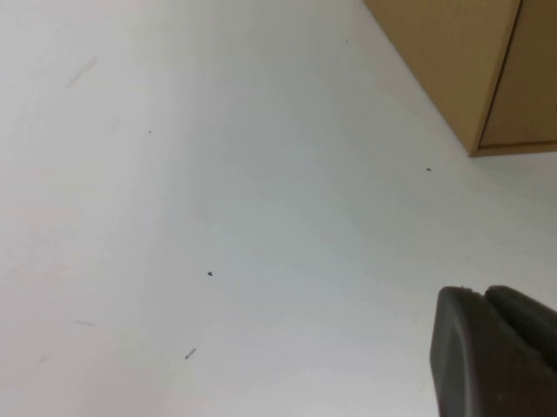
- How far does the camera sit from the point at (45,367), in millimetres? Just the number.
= 254
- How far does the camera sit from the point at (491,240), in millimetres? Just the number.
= 307
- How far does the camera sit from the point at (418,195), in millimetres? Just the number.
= 341
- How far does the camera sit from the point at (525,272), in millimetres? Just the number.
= 288
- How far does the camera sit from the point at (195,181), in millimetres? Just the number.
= 360
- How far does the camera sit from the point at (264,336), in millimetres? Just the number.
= 261
